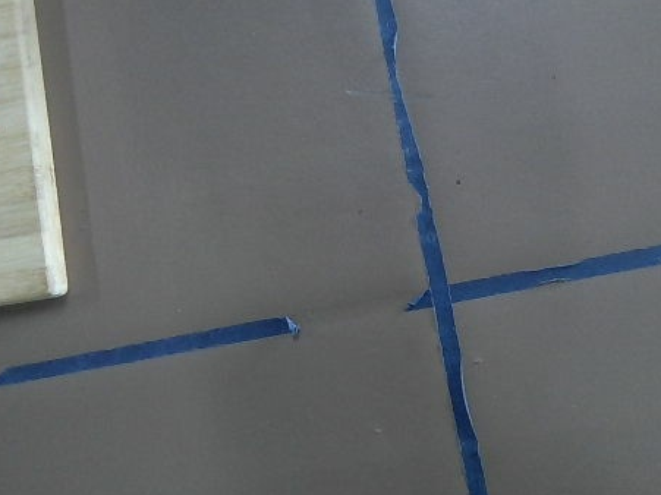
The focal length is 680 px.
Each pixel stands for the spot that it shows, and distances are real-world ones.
d(the spot at 378,481, the spot at 304,489)	4.2cm
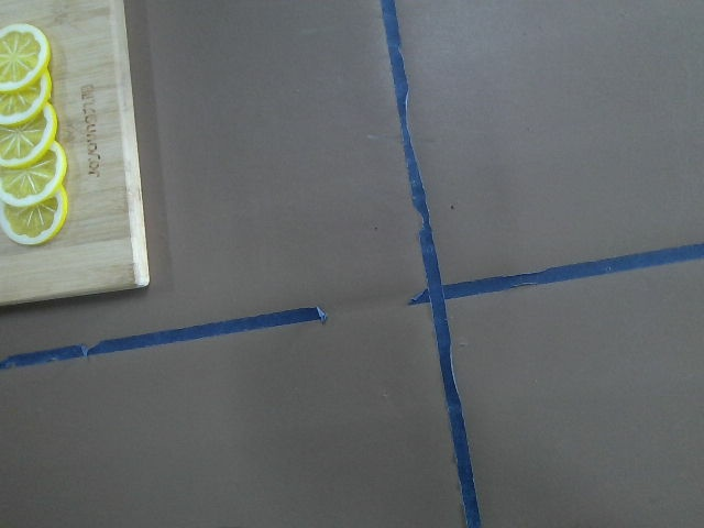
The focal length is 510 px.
d(the spot at 323,283, the spot at 385,52)	17.3cm
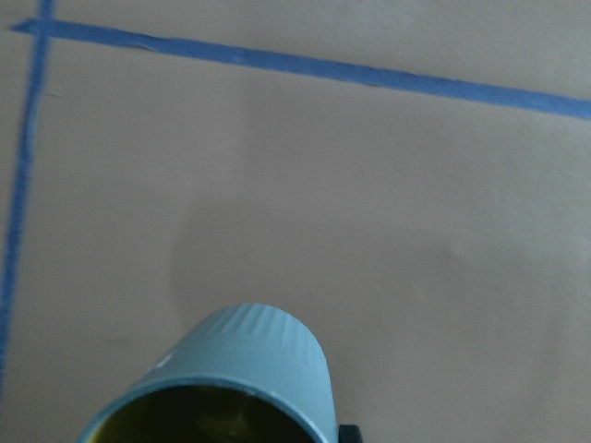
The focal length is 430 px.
d(the spot at 328,426, the spot at 470,337)	14.5cm
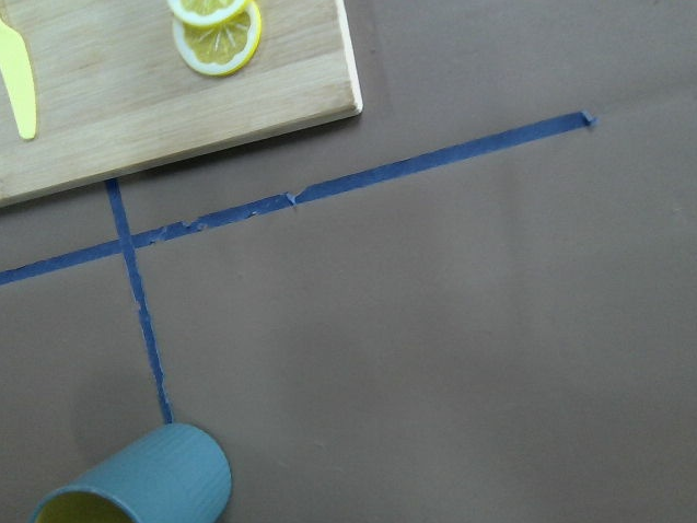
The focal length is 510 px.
d(the spot at 610,161, the spot at 419,164)	11.1cm
